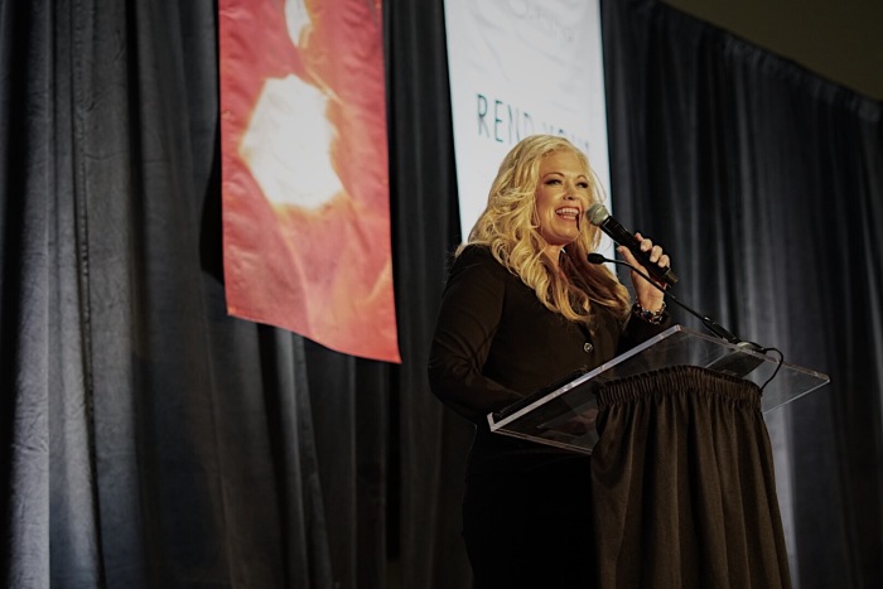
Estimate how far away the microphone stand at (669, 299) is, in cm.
462.6
